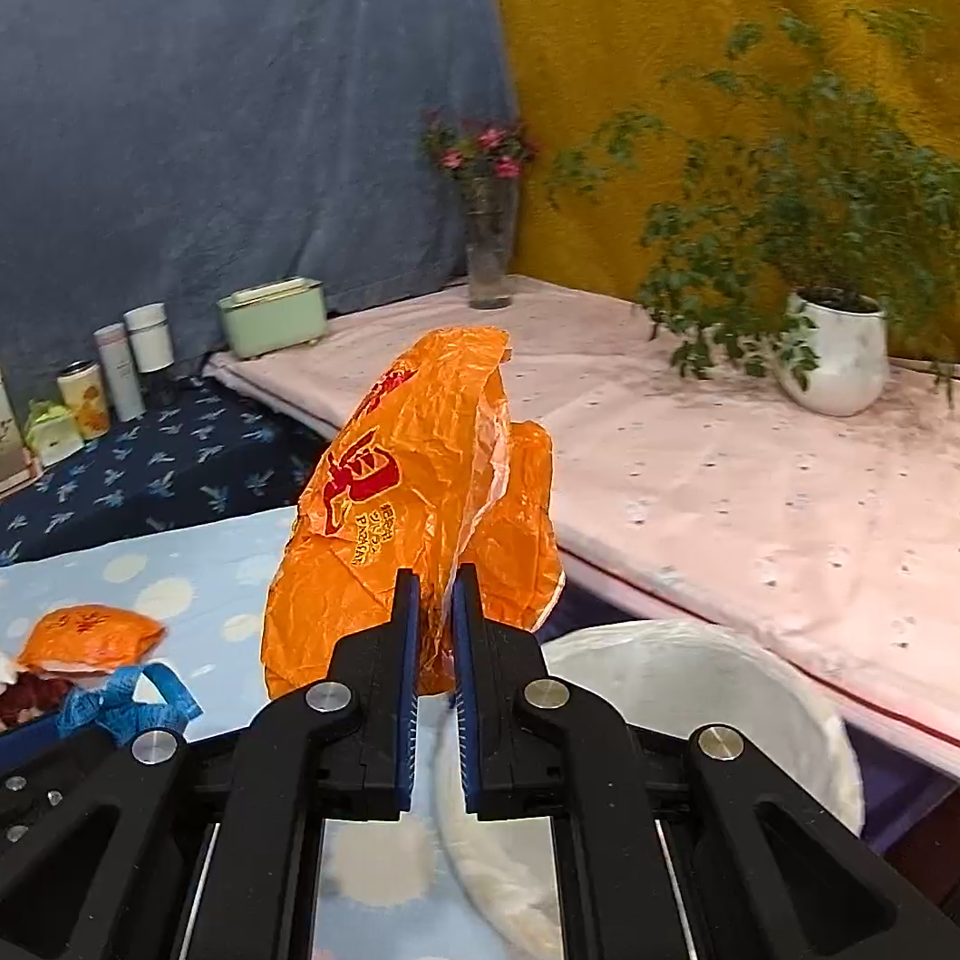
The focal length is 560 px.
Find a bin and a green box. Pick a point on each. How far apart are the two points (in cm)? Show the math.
Bin: at (689, 692), depth ≈ 36.2 cm
Green box: at (272, 315), depth ≈ 97.5 cm
Difference in the image plane ≈ 64.7 cm
Depth difference = 97.5 - 36.2 = 61.3 cm
Straight-line distance = √(difference in the image plane² + depth difference²) = √(64.7² + 61.3²) = 89.1 cm
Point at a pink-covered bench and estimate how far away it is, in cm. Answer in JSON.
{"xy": [798, 492], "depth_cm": 45.2}
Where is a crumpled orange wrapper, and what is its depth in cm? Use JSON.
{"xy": [408, 501], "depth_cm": 14.9}
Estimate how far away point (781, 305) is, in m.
0.584
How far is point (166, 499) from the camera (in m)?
0.763
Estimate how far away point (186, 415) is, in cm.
99.1
